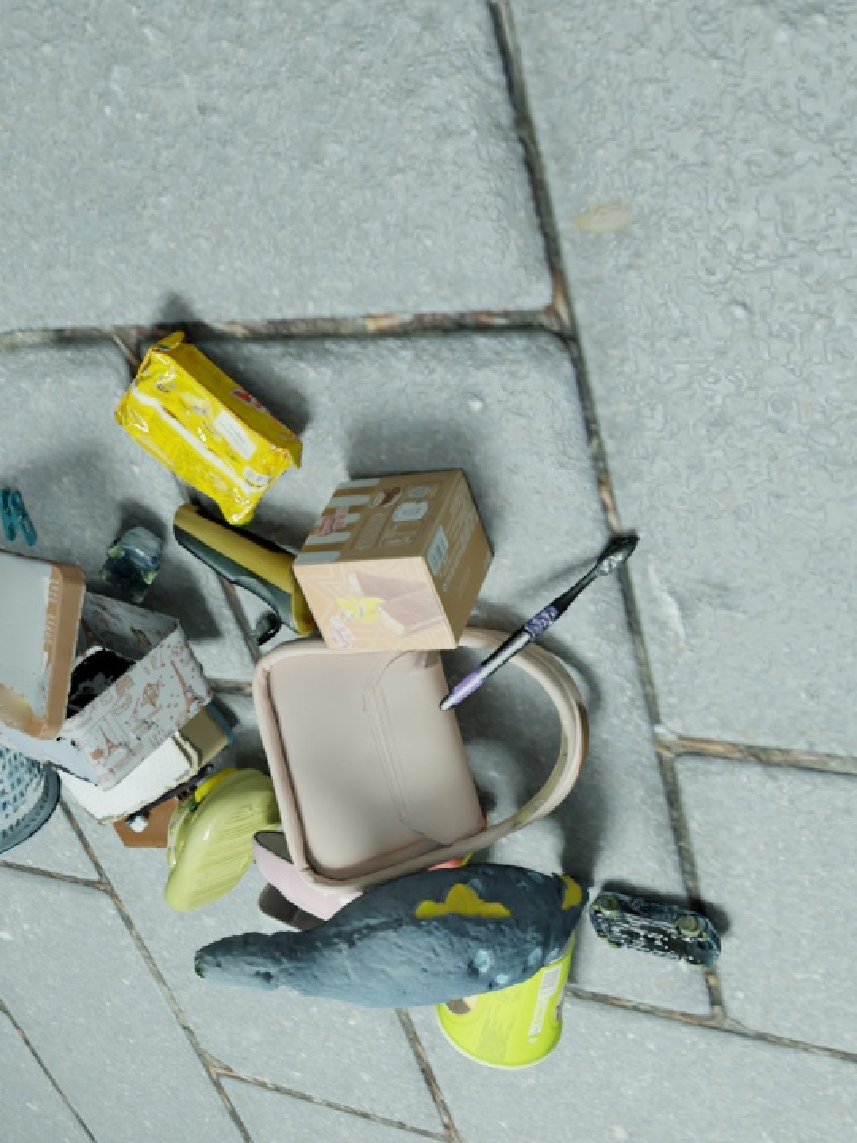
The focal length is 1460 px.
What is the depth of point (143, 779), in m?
1.24
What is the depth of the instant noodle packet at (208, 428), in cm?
100.4
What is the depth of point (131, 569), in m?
1.13
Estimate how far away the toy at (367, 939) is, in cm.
103.9
